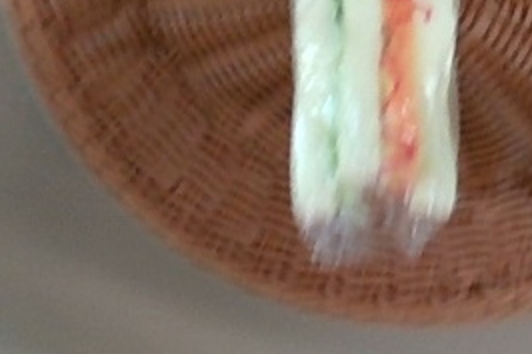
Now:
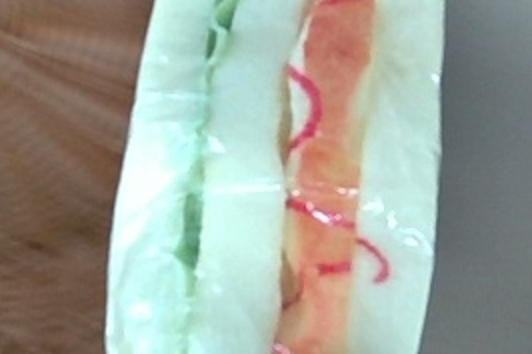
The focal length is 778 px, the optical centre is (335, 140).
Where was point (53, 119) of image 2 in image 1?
[511, 79]
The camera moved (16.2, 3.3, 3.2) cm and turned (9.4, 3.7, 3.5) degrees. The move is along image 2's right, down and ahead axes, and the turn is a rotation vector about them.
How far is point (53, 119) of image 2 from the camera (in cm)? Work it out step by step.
In image 1: (511, 79)
Lens distortion: small
With the camera's turn undone = (511, 79) rotated by (-9.4, -3.7, -3.5) degrees = (459, 198)
Shift in x = 459 - 53 = 406 px
Pixels from centre = 459 - 335 = 124 px
Depth = (focal length × move right - pixels from centre × move ahead) / shift = (778 × 16.2 - 124 × 3.2) / 406 = (12603.6 - 396.8) / 406 = 12206.8 / 406 = 30.1 cm
